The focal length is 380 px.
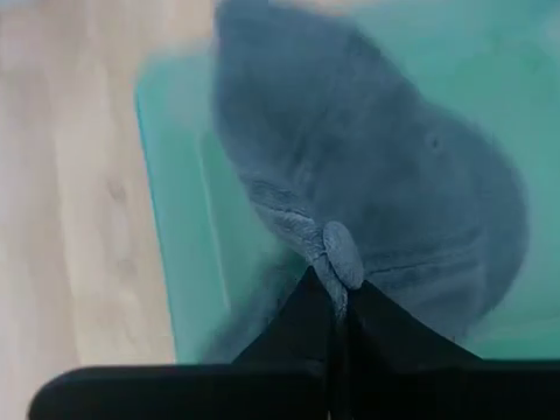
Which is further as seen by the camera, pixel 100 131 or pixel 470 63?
pixel 100 131

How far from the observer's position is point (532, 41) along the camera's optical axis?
22.8cm

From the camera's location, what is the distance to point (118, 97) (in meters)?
0.27

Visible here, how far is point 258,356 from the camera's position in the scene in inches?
2.35

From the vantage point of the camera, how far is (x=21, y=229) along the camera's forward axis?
0.26 m

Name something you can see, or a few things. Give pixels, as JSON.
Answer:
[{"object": "grey hat", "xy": [382, 175]}]

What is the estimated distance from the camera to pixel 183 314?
0.24 meters

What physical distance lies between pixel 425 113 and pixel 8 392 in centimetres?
32.0

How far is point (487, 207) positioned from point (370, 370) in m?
0.18

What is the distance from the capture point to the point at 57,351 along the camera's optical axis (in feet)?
0.81

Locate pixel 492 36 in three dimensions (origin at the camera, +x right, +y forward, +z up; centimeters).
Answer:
(13.3, 23.1, 10.8)

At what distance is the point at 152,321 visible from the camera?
24.1 cm

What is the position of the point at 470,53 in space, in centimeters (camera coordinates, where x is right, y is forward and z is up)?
(12.0, 23.3, 9.8)

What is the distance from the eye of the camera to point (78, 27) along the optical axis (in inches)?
10.93

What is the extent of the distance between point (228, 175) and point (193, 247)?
0.168 ft

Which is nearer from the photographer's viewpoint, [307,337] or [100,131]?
[307,337]

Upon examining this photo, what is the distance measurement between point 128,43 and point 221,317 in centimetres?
20.1

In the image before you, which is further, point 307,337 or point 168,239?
point 168,239
